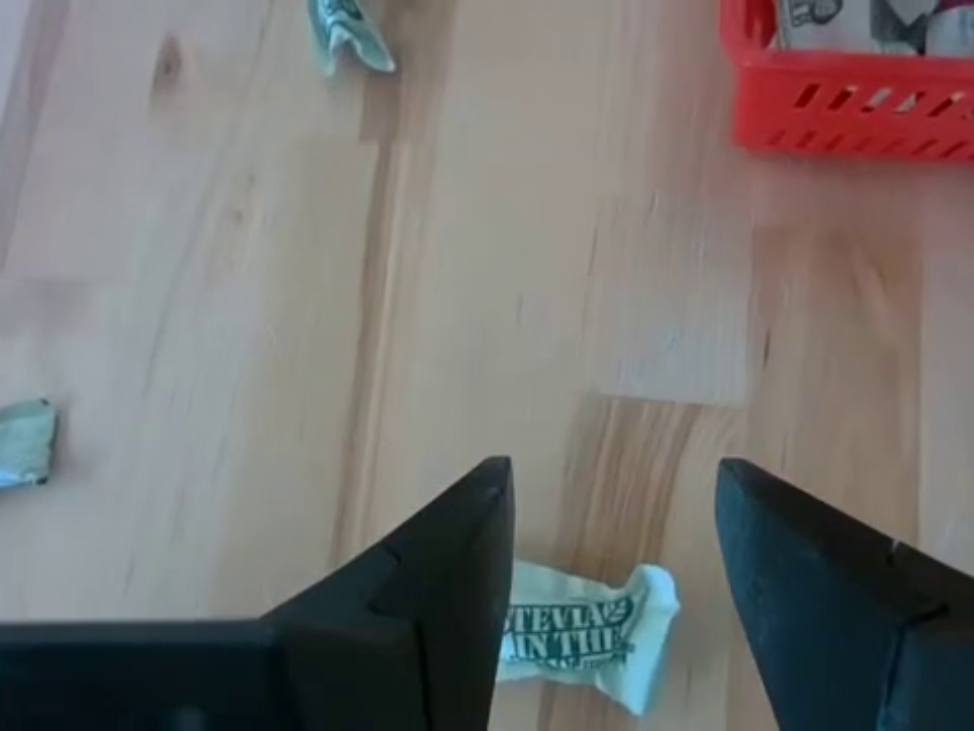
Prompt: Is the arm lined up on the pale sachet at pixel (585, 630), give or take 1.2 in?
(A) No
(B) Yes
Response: (A) No

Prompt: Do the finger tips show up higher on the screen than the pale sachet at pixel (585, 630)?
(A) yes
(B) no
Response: (A) yes

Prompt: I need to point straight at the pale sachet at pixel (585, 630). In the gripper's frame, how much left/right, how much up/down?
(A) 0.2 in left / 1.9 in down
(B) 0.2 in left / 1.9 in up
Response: (A) 0.2 in left / 1.9 in down

